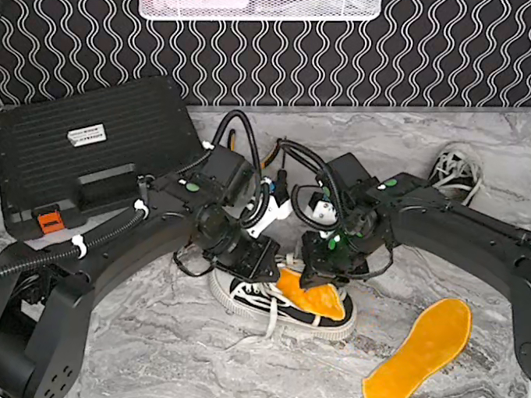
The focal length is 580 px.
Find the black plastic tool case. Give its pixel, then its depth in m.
(58, 161), 1.057 m
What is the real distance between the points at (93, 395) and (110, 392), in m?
0.025
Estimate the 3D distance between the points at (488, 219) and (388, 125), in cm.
62.9
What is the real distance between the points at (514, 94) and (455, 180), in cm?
34.9
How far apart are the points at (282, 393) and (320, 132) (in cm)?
53.9
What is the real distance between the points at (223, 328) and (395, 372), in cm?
27.1
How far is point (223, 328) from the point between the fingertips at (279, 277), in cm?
13.5
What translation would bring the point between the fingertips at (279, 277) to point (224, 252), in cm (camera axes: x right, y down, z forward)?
-7.9, -5.2, -10.2
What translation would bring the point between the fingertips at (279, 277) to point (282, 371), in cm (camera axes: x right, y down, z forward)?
0.5, 14.4, 0.9
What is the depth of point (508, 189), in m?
1.106
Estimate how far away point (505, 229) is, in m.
0.574
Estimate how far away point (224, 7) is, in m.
0.916
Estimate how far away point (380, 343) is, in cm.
91.1
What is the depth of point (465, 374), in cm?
88.2
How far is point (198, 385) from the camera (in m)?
0.871
